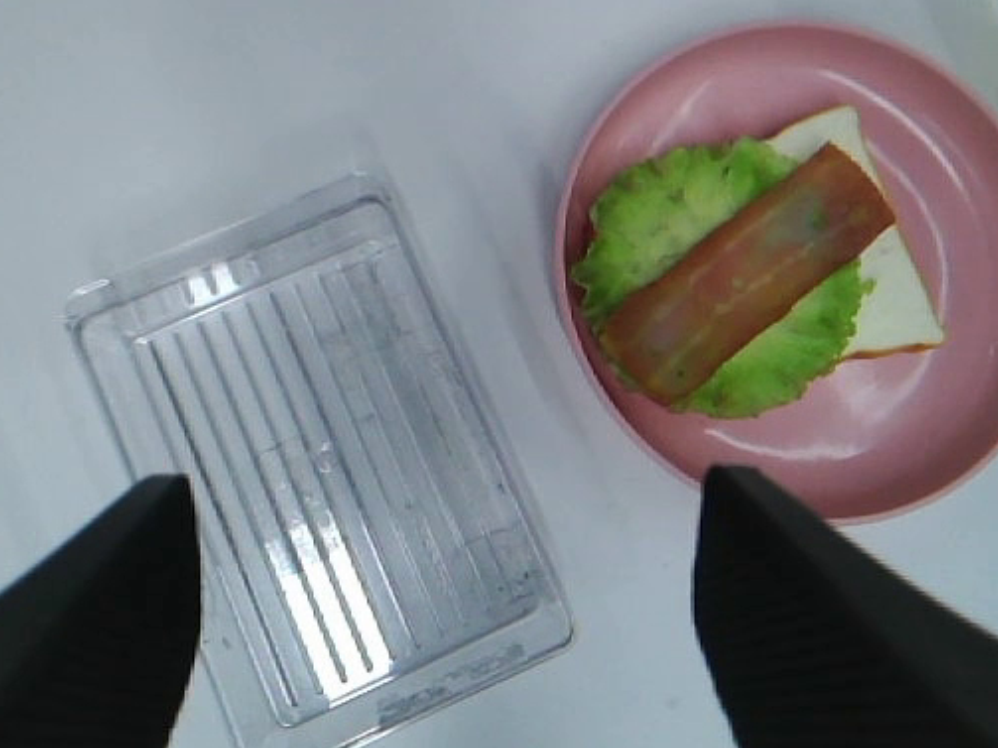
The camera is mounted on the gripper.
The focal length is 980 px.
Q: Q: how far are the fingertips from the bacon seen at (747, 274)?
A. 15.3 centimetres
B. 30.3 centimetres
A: B. 30.3 centimetres
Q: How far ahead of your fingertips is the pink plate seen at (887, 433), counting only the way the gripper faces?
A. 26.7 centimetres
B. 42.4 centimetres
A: A. 26.7 centimetres
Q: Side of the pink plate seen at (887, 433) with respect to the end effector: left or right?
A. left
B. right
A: B. right
